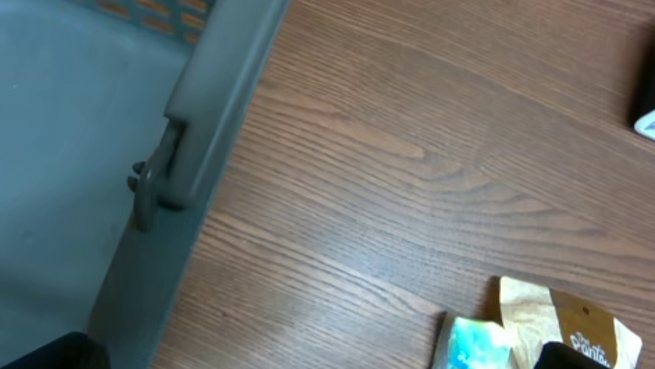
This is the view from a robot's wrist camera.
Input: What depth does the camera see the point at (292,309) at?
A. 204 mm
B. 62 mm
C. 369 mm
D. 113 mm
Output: C
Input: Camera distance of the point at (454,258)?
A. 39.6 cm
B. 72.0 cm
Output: A
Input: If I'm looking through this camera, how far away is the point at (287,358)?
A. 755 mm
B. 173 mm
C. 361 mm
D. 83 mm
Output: C
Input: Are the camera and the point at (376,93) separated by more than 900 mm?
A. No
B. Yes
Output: A
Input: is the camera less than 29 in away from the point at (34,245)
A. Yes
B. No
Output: A
